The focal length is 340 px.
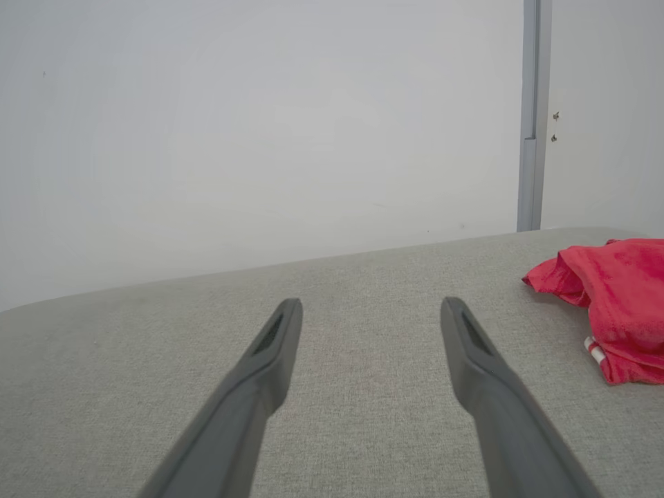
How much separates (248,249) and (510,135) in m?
0.535

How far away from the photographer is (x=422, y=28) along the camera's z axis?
0.517m

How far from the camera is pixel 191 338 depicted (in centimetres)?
37.1

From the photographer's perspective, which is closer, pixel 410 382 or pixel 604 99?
pixel 410 382

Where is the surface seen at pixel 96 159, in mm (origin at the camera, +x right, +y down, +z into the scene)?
(-428, -164, 653)

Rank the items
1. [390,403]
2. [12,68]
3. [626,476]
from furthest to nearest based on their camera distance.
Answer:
[12,68] → [390,403] → [626,476]

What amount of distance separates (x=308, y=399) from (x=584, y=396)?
0.642 feet

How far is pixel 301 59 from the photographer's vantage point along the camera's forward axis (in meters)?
0.552

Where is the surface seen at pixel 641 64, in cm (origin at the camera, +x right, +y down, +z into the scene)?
(53.2, -31.9, 52.3)

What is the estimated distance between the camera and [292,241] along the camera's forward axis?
2.260 ft

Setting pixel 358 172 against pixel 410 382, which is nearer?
pixel 410 382

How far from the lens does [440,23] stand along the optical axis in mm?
511

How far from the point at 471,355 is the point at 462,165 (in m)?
0.581

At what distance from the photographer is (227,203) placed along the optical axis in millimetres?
669

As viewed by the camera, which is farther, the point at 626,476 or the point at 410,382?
the point at 410,382

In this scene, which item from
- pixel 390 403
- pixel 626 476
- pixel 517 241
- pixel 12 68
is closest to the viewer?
pixel 626 476

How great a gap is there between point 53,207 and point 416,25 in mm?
751

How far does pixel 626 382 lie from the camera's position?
218mm

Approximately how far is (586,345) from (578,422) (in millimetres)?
66

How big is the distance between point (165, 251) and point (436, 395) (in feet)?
2.100

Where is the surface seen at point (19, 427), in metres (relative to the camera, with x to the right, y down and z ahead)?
(-0.281, 0.161, 0.319)

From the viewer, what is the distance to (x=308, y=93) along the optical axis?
0.573m

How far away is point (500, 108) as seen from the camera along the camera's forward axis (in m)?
0.553
